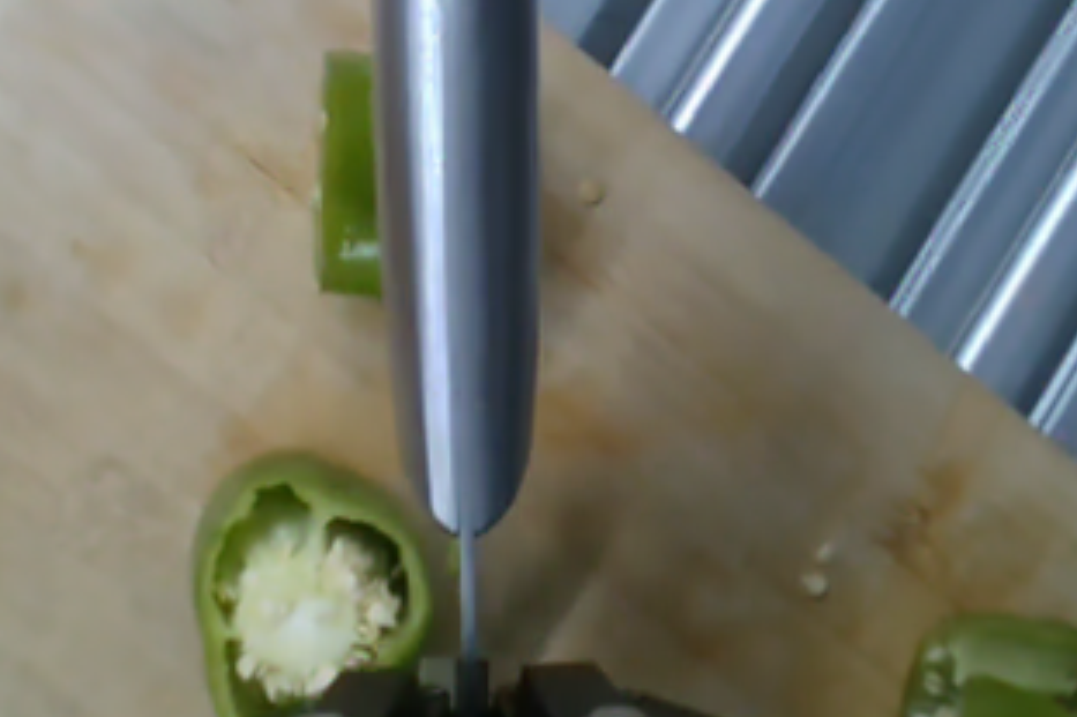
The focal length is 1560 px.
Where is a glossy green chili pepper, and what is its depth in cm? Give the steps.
Position in the image: (344, 91)
Edges: (348, 53), (348, 292)
Size in the image = 292 - 53 = 239 px
Real size ≈ 4.5 cm
Distance from the camera = focal length * real size / size in the image = 1560 * 4.5 / 239 = 29.4 cm
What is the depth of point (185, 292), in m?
0.293
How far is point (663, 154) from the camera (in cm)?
30.5
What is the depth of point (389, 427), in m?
0.297
